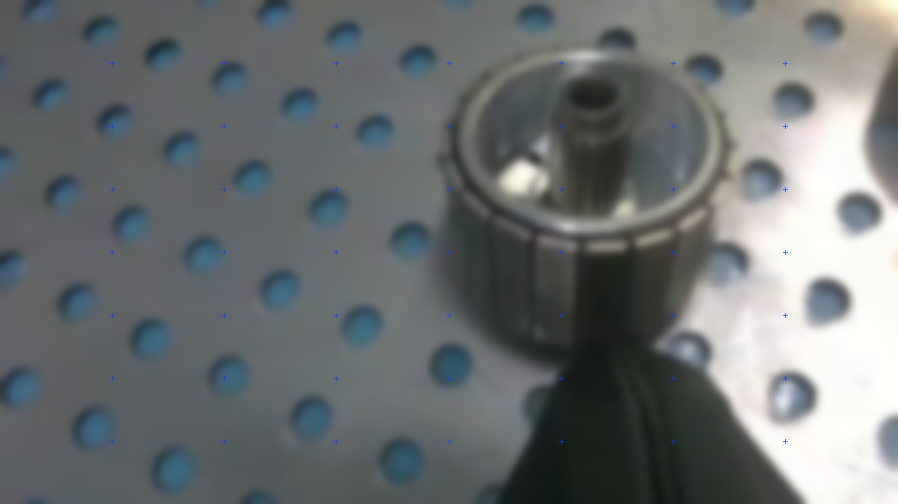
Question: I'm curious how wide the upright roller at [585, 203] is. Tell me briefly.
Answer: 3.5 cm or so.

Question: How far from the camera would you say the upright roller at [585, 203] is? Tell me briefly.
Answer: About 10.4 cm from the camera.

